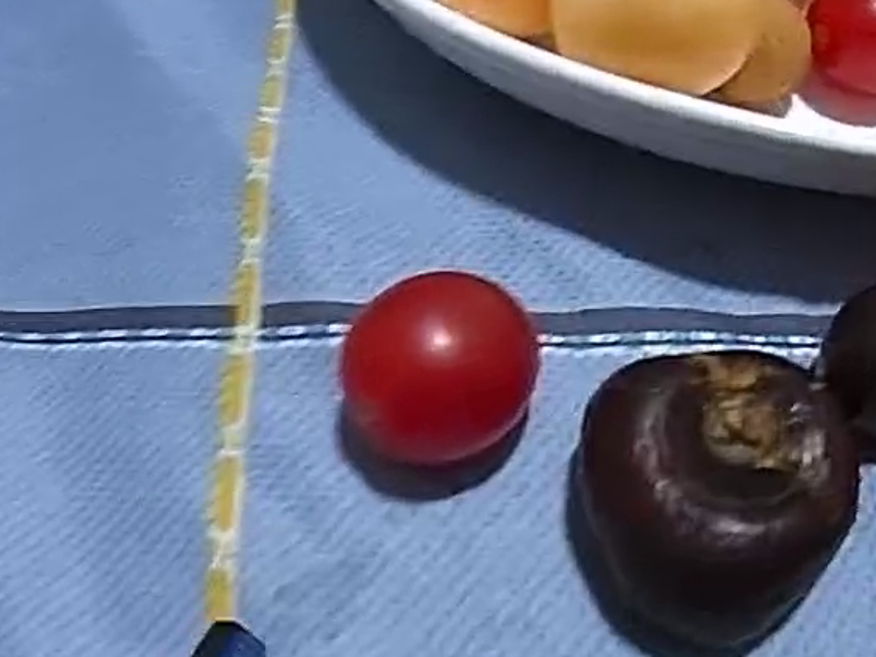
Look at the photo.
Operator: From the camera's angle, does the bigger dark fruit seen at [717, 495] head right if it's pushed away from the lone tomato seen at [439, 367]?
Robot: yes
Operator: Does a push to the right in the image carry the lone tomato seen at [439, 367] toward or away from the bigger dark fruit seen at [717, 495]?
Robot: toward
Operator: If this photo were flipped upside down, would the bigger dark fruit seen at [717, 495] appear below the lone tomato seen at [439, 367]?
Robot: no
